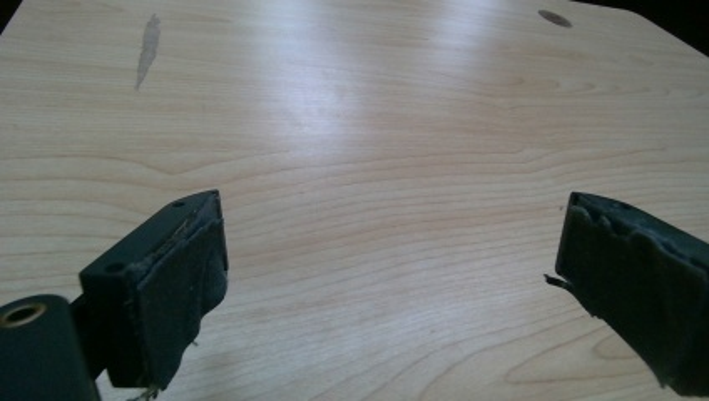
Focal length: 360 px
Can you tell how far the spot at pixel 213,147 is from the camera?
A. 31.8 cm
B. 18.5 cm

B

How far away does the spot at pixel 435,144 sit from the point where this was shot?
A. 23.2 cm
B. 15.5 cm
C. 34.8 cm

A

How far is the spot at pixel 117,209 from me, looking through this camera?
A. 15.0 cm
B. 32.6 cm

A

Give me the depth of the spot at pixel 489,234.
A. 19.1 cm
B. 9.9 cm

A

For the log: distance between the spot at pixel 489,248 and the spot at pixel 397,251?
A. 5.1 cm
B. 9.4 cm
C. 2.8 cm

A

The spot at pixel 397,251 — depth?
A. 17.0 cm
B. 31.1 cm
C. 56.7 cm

A

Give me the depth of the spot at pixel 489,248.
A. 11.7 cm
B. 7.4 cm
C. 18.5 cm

C

